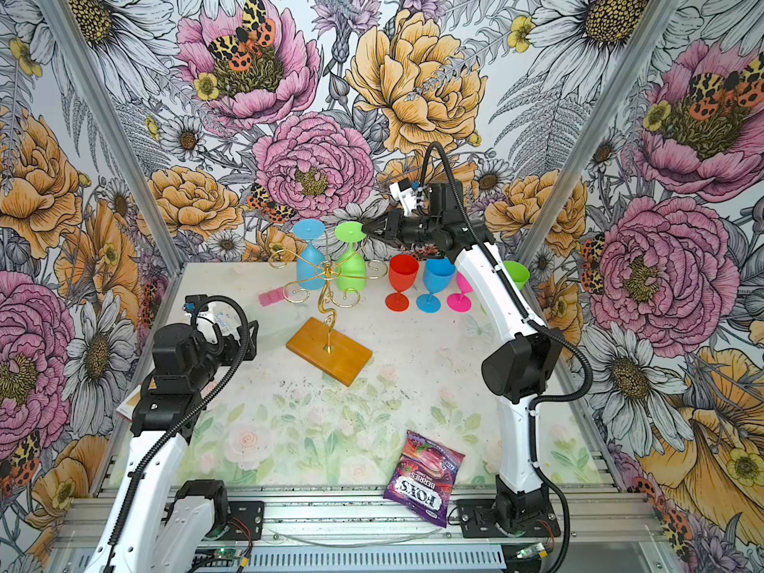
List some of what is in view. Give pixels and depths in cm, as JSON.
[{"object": "purple Fox's candy bag", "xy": [421, 481], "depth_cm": 78.6}]
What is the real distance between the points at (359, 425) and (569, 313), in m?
0.69
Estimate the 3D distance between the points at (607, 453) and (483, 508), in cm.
38.7
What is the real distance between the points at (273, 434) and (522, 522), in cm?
54.8
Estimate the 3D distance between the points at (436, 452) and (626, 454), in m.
0.45
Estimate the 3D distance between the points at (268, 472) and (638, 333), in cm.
88.9
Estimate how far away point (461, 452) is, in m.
0.84
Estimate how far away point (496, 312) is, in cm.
59.7
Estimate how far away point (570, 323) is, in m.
1.04
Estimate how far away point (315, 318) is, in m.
1.07
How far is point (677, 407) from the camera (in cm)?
72.3
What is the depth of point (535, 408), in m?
0.60
